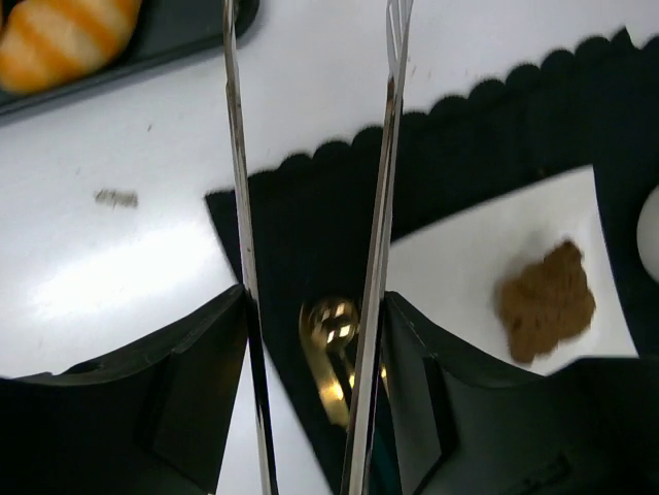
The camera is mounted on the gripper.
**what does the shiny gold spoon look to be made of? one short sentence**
It looks like metal.

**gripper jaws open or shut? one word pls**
Open

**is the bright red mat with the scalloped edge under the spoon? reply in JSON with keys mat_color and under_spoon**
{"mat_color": "black, not red", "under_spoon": true}

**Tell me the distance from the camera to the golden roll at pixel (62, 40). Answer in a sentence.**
Along the camera's viewing axis, the golden roll at pixel (62, 40) is 26.0 cm out.

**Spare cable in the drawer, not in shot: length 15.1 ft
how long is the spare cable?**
15.1 ft

